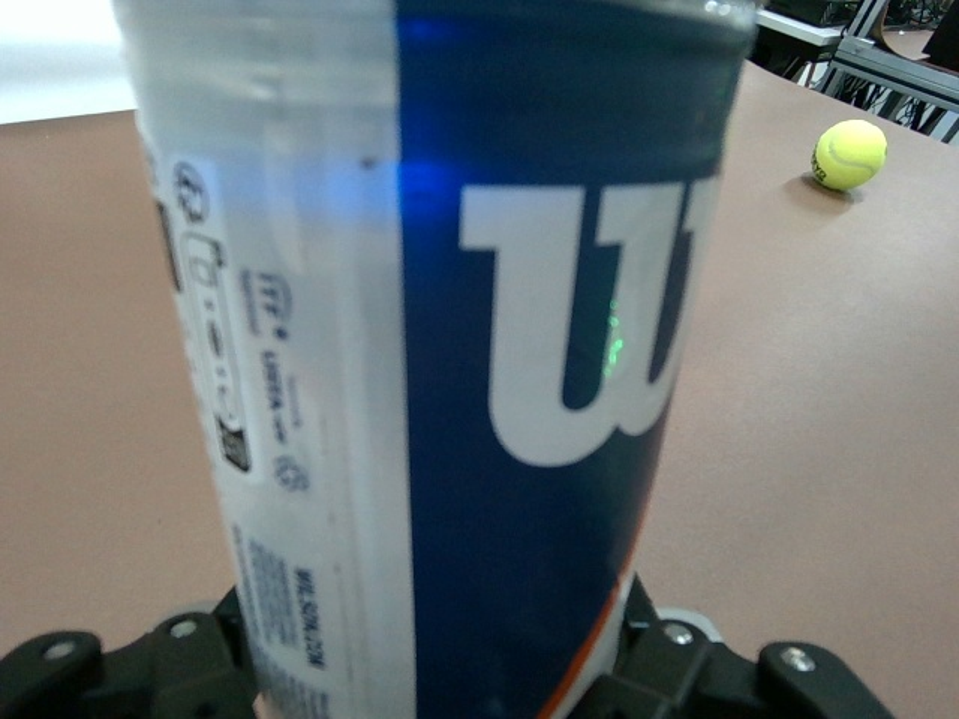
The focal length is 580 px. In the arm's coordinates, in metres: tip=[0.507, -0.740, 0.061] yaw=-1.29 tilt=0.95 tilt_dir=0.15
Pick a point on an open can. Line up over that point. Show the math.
Open can: at (450, 345)
Spot straight below the gripper: (424, 671)
Error right in the image ~ -0.013 m, after correcting for the viewing angle (in raw pixels, the point is right of the landing spot)
Error up in the image ~ -0.033 m, after correcting for the viewing angle (in raw pixels, the point is above the landing spot)
Image right, in the arm's axes = (cos(yaw), sin(yaw)) = (cos(-1.29), sin(-1.29)) = (0.277, -0.961)
Image up, in the arm's axes = (-sin(yaw), cos(yaw)) = (0.961, 0.277)
Move = error right * image right + error up * image up = -0.013 * (0.277, -0.961) + (-0.033) * (0.961, 0.277) = (-0.035, 0.003) m
Goal = tip + move = (0.507, -0.740) + (-0.035, 0.003) = (0.472, -0.737) m
Distance to move = sqrt((-0.035)**2 + 0.003**2) = 0.035 m
Lined up before the move (within 0.02 m)? 0.035 >= 0.02, so no
